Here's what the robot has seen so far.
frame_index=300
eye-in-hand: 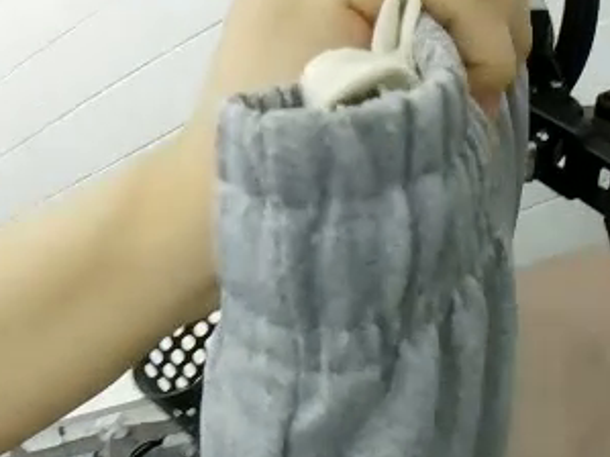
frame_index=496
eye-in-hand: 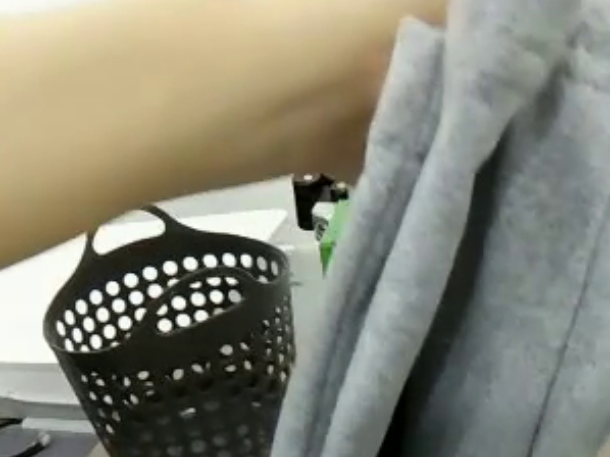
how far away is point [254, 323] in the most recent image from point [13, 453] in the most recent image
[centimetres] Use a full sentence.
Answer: From point [13, 453] in the most recent image to point [254, 323] in the most recent image it is 200 cm.
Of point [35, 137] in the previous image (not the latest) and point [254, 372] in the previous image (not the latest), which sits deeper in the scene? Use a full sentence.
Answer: When point [35, 137] in the previous image (not the latest) and point [254, 372] in the previous image (not the latest) are compared by camera distance, the farther is point [35, 137] in the previous image (not the latest).
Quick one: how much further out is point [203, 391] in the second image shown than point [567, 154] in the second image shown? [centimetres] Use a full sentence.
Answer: The distance from the camera to point [203, 391] in the second image shown exceeds that to point [567, 154] in the second image shown by 49 cm.
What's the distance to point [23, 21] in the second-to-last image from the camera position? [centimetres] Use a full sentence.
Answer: In camera coordinates, point [23, 21] in the second-to-last image has a depth of 185 cm.
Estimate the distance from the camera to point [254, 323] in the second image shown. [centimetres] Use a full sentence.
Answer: The picture puts point [254, 323] in the second image shown at a depth of 63 cm.
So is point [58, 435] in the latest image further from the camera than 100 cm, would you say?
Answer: Yep
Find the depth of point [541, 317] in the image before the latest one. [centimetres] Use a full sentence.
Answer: From where the picture was taken, point [541, 317] in the image before the latest one is about 75 cm away.
